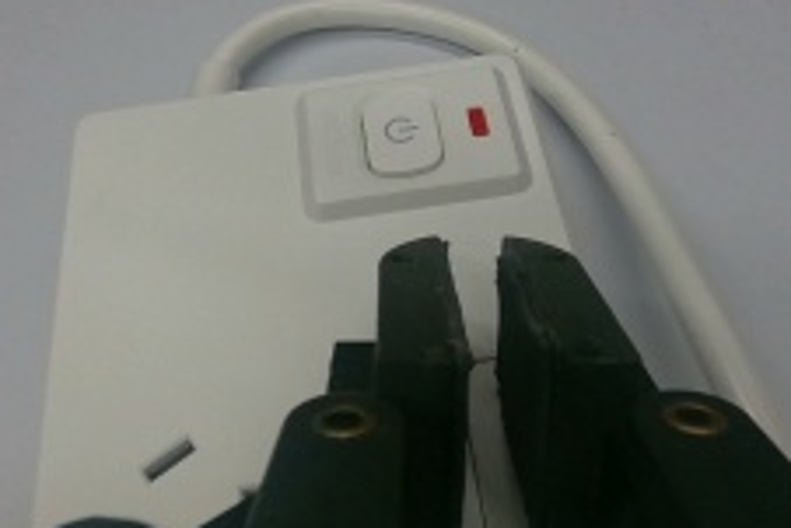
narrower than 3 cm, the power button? Yes.
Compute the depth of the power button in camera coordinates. Its depth is about 13.5 cm.
